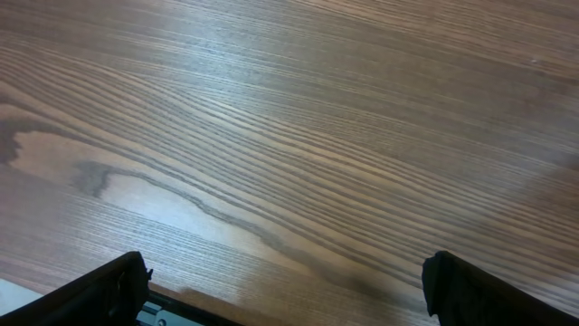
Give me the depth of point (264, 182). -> The distance from the camera to point (264, 182) is 31.7 centimeters.
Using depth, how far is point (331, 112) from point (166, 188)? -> The direct distance between point (331, 112) and point (166, 188) works out to 20.1 centimeters.
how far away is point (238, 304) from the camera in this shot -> Point (238, 304) appears at a camera distance of 33.1 centimeters.
